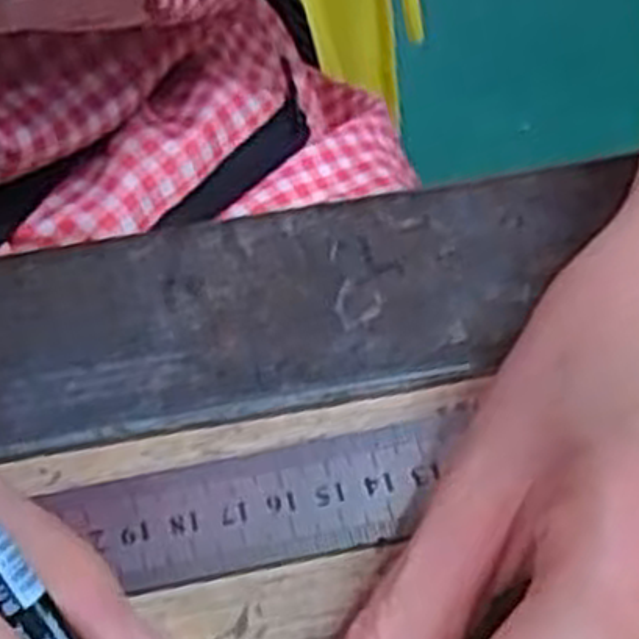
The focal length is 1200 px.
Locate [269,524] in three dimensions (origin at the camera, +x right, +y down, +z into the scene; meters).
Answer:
(-0.010, 0.041, 0.237)

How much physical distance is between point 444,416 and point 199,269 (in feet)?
0.222

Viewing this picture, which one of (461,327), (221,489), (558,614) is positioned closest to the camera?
(558,614)

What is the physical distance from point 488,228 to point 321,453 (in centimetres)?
7.3

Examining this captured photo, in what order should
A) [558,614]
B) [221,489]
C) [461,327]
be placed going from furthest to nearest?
1. [461,327]
2. [221,489]
3. [558,614]

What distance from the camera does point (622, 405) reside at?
185mm

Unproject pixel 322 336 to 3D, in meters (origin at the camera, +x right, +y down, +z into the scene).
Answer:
(0.001, 0.004, 0.267)

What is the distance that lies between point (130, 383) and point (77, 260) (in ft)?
0.127

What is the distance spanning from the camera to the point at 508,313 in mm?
270

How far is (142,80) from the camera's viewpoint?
366 millimetres

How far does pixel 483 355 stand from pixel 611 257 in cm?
5.2

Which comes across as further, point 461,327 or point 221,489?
point 461,327

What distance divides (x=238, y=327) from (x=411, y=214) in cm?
5.3

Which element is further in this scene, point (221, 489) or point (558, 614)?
point (221, 489)

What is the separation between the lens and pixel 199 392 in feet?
0.842

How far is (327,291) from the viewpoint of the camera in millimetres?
276

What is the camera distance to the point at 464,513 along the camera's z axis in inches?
7.97

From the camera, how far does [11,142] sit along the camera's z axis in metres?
0.325

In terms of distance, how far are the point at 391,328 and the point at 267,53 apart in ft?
0.695

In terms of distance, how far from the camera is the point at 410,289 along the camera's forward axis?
0.275 metres

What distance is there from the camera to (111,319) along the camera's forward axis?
0.271 m

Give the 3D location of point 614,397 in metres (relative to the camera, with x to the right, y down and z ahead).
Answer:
(0.046, 0.012, 0.188)
